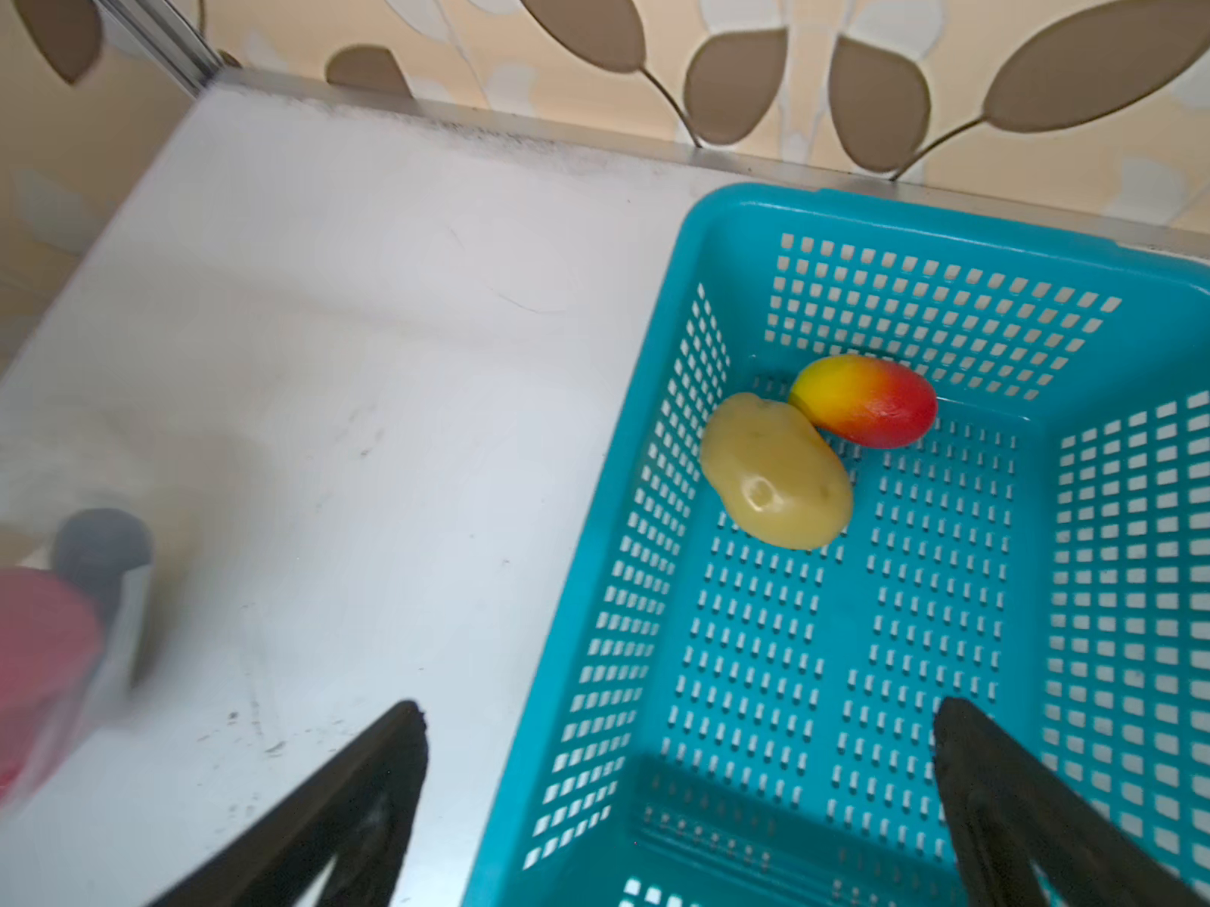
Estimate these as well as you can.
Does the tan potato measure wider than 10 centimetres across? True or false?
False
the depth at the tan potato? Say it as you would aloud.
Twenty-seven centimetres
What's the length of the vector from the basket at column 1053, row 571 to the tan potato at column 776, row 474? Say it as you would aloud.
Sixteen centimetres
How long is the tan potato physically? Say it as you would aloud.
Nine centimetres
